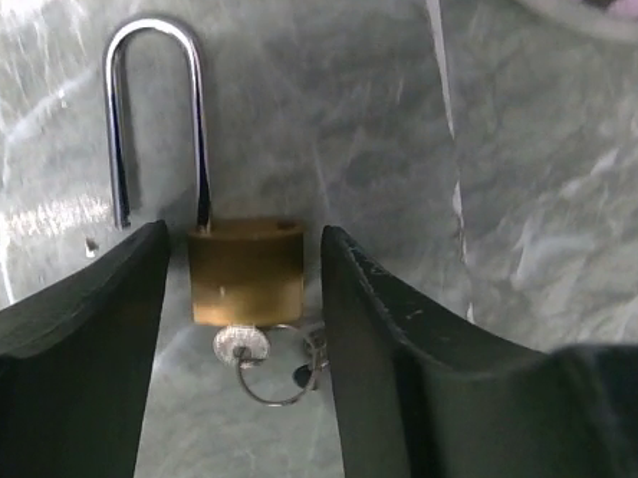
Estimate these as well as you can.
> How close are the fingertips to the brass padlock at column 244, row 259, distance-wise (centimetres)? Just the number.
0.9
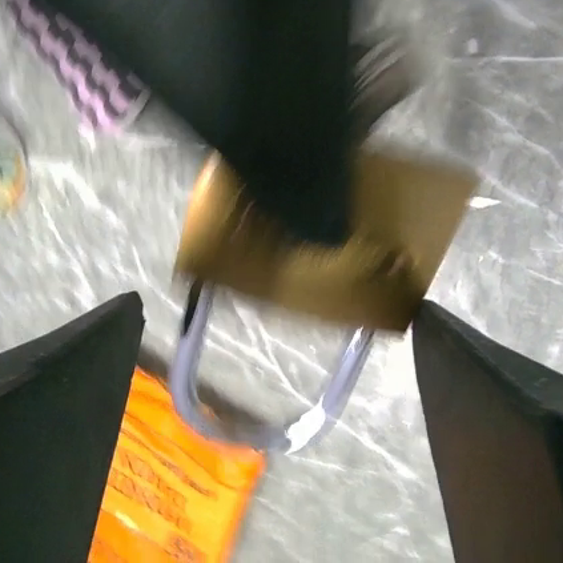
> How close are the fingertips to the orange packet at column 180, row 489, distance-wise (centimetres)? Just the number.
33.8
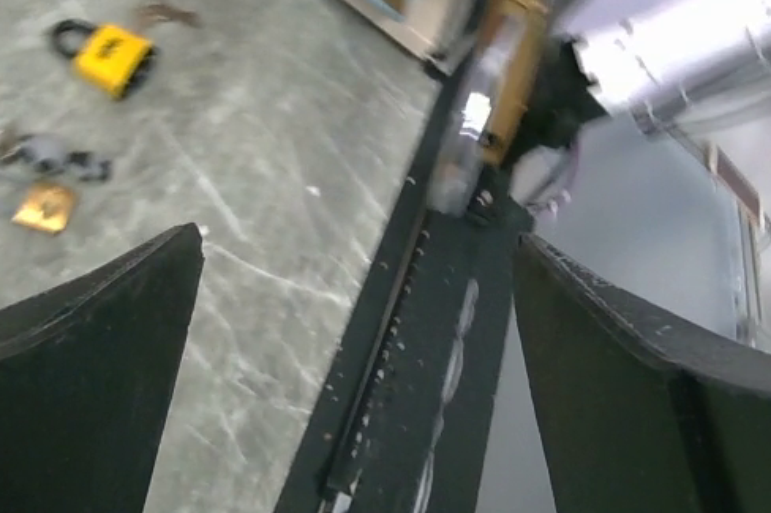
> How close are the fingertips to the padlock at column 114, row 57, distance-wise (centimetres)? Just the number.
35.7
